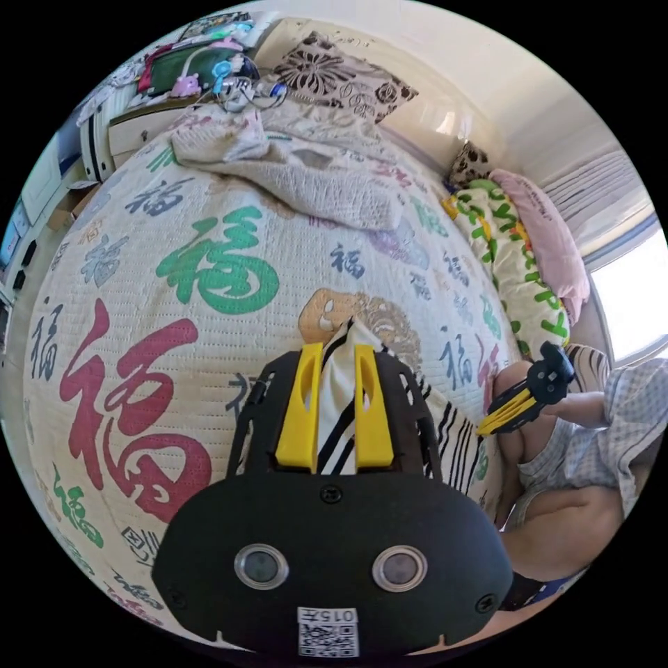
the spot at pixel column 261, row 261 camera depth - 235 mm
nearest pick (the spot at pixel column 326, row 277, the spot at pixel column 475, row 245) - the spot at pixel column 326, row 277
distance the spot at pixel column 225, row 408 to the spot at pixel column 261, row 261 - 183 mm
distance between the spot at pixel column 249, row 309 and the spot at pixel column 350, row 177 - 298 mm
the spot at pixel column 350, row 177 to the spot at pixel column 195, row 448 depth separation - 138 mm
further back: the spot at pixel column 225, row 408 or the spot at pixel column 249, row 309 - the spot at pixel column 249, row 309
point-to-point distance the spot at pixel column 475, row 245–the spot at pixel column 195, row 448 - 1024 mm
